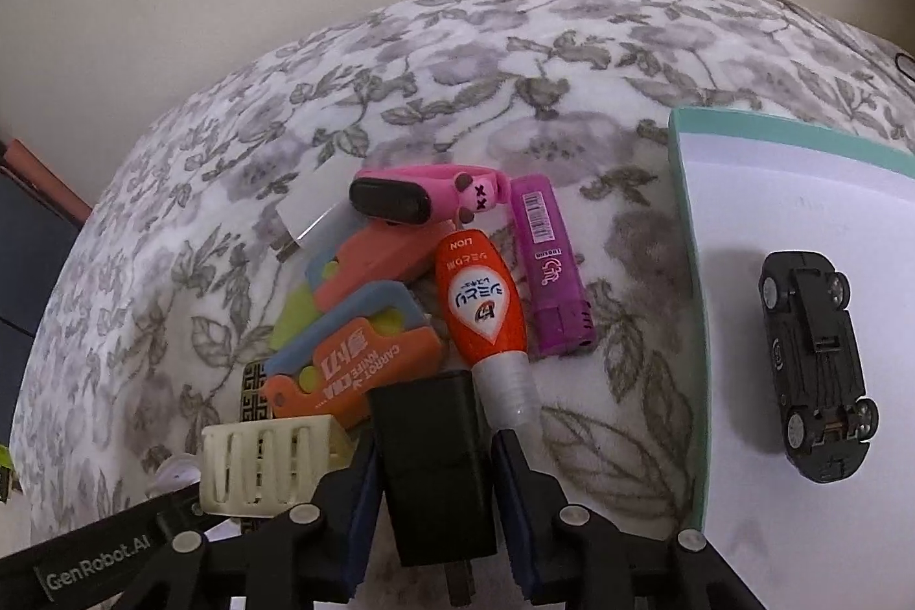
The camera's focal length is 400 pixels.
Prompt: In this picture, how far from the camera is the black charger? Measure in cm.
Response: 10.2 cm.

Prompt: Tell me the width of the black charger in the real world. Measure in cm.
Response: 2.8 cm.

